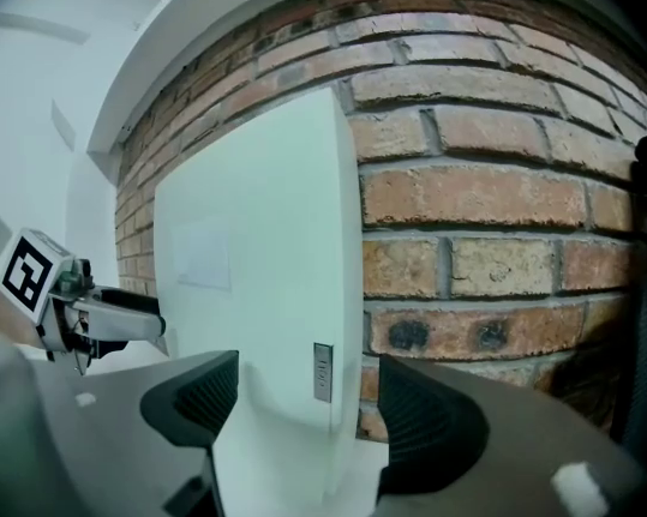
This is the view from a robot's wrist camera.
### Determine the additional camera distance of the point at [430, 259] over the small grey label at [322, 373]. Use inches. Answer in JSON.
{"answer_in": 1.7}

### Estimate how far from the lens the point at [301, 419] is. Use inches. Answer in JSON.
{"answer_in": 3.8}

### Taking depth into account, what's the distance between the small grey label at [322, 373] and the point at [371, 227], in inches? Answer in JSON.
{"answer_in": 4.6}

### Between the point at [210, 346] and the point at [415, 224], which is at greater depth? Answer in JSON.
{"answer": "point at [415, 224]"}

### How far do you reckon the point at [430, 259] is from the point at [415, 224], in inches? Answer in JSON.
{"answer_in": 1.2}

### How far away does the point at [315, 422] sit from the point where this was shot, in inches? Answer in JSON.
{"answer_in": 3.5}

